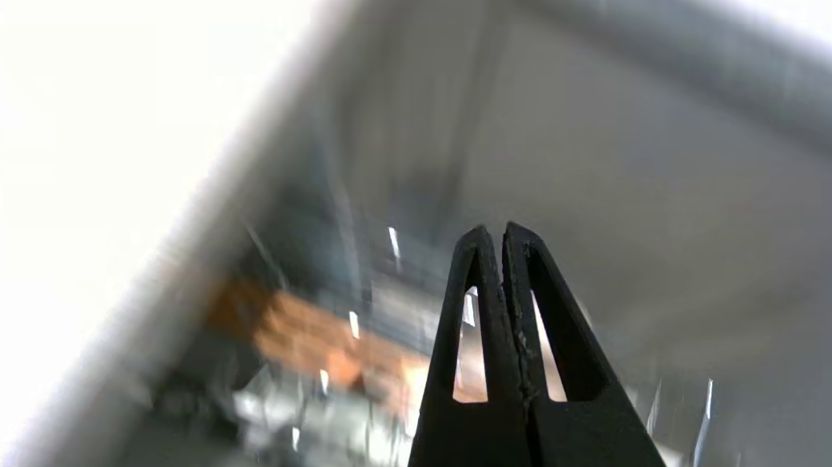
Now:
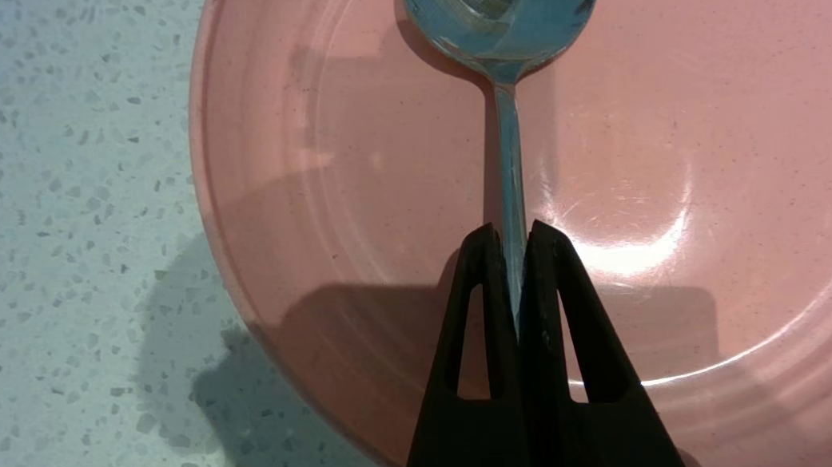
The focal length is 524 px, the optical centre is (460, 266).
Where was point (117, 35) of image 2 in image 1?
out of view
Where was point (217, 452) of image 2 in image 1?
out of view
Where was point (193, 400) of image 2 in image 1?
out of view
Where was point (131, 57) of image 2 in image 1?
out of view
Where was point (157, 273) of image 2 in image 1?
out of view
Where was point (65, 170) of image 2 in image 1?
out of view
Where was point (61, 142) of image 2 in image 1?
out of view
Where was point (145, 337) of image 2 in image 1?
out of view
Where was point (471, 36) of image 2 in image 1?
out of view
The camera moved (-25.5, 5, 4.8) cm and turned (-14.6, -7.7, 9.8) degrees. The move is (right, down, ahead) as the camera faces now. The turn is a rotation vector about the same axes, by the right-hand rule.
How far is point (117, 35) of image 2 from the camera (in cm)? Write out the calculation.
Same point in image 1: out of view, so can't triangulate
Depth ≈ 15.1 cm
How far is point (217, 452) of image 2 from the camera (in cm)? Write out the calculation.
Same point in image 1: out of view, so can't triangulate
Depth ≈ 13.3 cm
